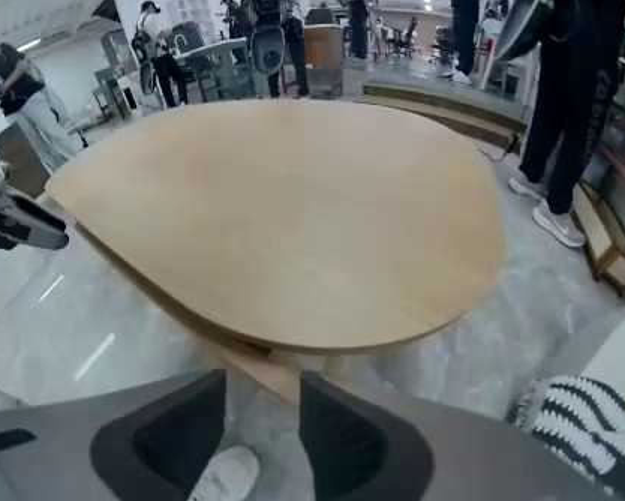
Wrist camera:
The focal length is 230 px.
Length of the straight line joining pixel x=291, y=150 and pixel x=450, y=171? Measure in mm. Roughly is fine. 190
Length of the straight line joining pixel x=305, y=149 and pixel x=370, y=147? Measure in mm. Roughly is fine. 83
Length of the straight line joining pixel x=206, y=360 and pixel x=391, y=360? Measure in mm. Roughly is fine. 473
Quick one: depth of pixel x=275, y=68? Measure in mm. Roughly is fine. 1719
